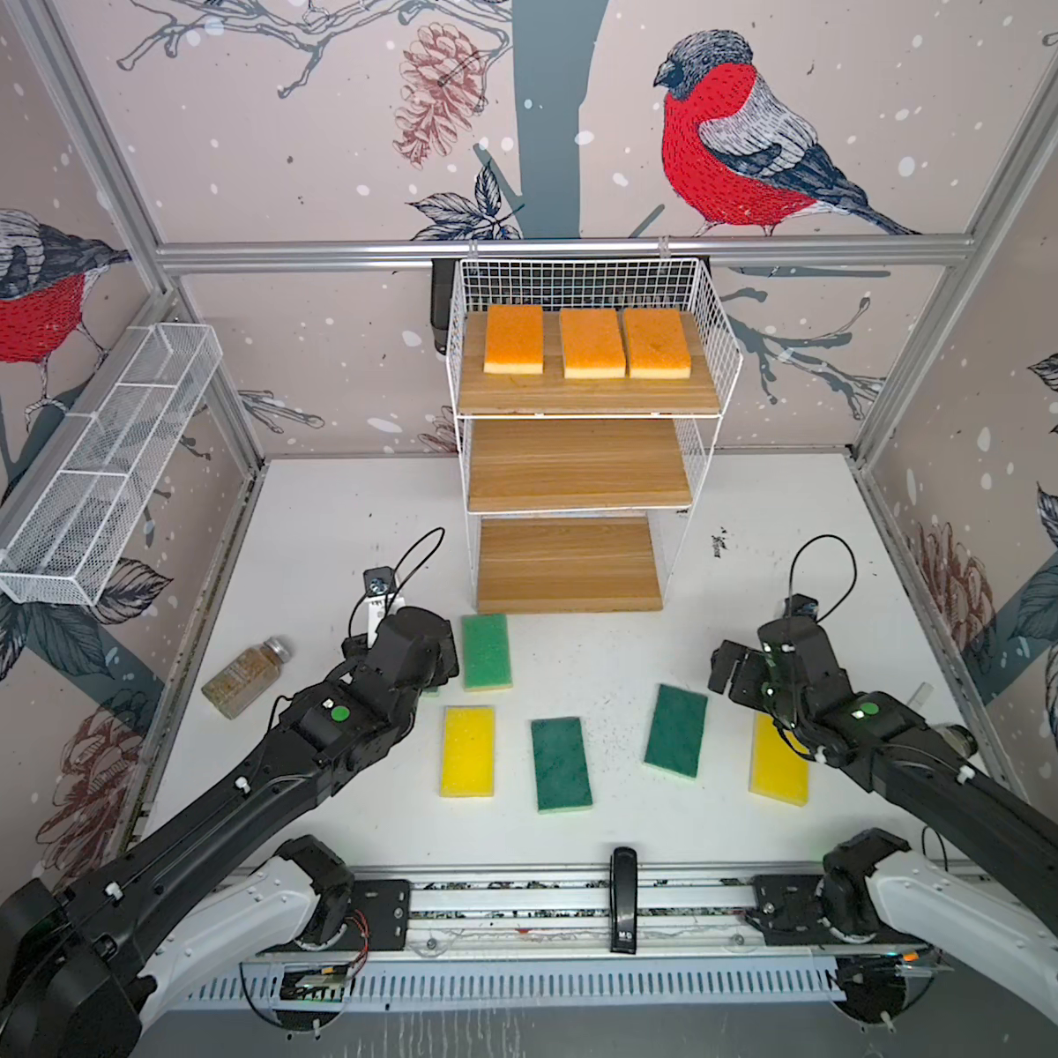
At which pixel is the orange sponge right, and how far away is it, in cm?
(657, 346), 74.7 cm
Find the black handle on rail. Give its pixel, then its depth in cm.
(622, 866), 75.0 cm
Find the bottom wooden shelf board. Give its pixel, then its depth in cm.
(526, 566), 106.0 cm
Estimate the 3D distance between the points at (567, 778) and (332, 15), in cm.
98.0
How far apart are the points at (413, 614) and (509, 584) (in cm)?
41.7
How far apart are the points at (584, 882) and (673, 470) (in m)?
0.53
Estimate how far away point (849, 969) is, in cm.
71.7
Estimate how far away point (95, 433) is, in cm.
77.8
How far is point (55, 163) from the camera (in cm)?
78.4
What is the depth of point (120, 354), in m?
0.87
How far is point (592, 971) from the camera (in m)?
0.71
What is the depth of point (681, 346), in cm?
74.6
